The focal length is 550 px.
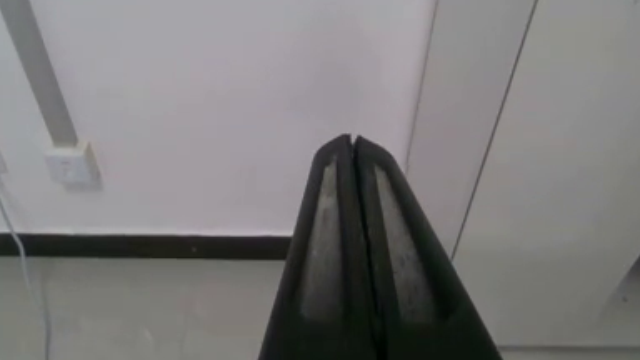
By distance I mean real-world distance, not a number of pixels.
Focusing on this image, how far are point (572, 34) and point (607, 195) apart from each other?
213 mm

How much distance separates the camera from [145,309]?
3.028 feet

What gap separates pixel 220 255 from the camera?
38.66 inches

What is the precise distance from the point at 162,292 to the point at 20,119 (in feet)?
1.213

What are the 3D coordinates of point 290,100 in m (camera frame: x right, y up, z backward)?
(-0.043, 0.111, -0.758)

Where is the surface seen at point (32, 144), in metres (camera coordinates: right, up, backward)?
(-0.435, 0.054, -0.801)

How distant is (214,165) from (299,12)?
11.38 inches

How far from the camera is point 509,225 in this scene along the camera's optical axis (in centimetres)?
57.2

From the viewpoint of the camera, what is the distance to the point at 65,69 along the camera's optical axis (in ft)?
2.327

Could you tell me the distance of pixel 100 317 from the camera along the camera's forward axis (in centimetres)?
91.1

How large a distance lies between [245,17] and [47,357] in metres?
0.634

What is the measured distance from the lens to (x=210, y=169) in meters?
0.846

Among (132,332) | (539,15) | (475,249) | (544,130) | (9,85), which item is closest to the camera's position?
(539,15)

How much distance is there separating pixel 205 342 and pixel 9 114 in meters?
0.464

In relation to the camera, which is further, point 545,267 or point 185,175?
point 185,175

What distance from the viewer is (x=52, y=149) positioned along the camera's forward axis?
786 millimetres

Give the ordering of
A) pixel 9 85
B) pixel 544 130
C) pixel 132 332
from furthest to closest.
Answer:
pixel 132 332, pixel 9 85, pixel 544 130

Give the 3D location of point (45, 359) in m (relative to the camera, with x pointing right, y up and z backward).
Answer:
(-0.448, -0.291, -0.864)

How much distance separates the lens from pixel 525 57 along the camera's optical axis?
418mm

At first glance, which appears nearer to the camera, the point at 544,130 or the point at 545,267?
the point at 544,130

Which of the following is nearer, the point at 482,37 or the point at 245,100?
the point at 482,37

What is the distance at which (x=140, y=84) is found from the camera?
730mm

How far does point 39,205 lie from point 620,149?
2.782 ft
